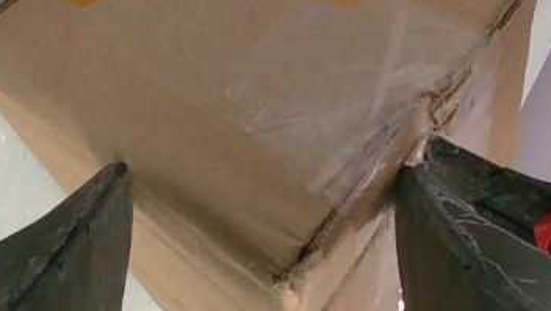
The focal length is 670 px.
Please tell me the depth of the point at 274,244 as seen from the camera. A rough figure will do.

~13 centimeters

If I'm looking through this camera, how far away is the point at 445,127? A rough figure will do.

~15 centimeters

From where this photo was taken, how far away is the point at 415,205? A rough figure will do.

~12 centimeters

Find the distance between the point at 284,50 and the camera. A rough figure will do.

~15 centimeters

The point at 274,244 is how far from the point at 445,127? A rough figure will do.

~5 centimeters

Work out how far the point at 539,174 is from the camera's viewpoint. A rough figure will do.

~76 centimeters

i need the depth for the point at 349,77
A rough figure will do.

~15 centimeters

